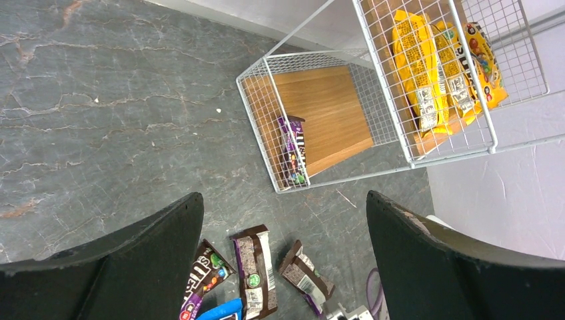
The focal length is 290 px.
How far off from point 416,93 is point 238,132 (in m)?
0.27

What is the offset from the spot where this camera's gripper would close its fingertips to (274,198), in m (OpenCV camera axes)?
(-0.019, 0.043, 0.325)

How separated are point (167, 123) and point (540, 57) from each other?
0.82 metres

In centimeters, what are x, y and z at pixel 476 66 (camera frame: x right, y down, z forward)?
(23.9, -11.9, 36.0)

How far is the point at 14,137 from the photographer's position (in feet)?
0.94

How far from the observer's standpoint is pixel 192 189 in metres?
0.39

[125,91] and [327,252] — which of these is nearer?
[125,91]

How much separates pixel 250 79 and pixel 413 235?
42.1 centimetres

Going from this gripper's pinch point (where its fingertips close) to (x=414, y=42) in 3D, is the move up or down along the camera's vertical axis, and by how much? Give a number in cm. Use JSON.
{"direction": "up", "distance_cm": 13.5}

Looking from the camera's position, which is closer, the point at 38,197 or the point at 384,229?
the point at 384,229

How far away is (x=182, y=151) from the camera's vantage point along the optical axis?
15.46 inches

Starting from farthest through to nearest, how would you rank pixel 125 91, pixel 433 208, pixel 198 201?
pixel 433 208 > pixel 125 91 > pixel 198 201

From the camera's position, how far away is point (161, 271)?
0.10 meters

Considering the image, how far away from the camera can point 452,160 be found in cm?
26.8

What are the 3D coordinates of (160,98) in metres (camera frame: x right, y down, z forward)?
(-0.170, -0.084, 0.387)

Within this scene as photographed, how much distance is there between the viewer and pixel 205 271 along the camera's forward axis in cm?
35.5

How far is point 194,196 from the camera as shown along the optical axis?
136 millimetres

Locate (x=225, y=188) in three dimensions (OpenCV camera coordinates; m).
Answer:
(-0.090, 0.040, 0.423)

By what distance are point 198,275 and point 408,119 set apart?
11.79 inches

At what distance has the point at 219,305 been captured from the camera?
1.272 feet

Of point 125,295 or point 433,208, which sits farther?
point 433,208

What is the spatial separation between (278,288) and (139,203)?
244 mm

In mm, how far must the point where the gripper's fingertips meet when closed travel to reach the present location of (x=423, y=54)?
225

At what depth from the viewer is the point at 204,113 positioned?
1.390ft

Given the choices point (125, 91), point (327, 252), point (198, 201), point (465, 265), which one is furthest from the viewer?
point (327, 252)

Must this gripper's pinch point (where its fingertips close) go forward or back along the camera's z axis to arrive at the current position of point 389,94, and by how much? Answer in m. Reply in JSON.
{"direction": "forward", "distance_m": 0.144}

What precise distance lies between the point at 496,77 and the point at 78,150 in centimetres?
55.2
